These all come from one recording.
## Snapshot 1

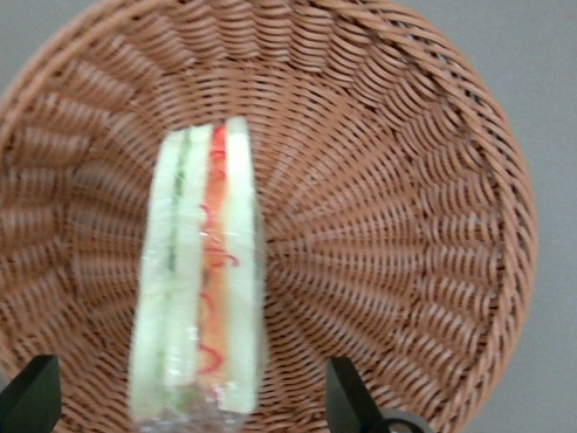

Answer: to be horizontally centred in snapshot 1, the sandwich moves right.
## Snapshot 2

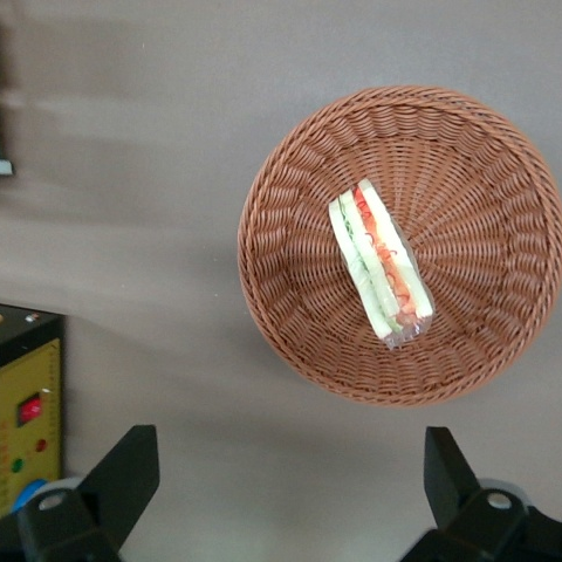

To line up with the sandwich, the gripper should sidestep right.
